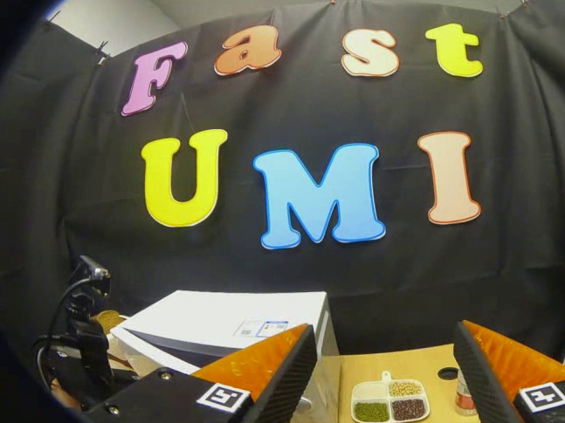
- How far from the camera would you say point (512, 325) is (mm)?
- 562 millimeters
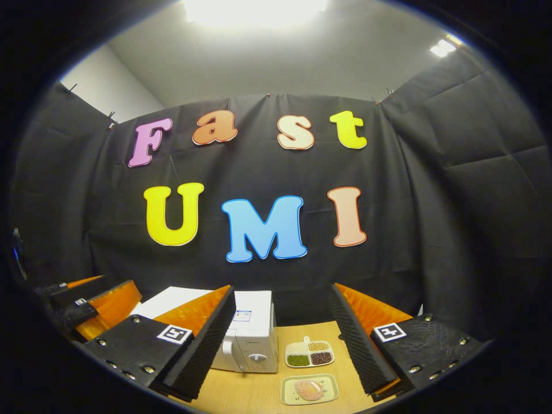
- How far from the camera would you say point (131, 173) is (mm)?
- 744 millimeters
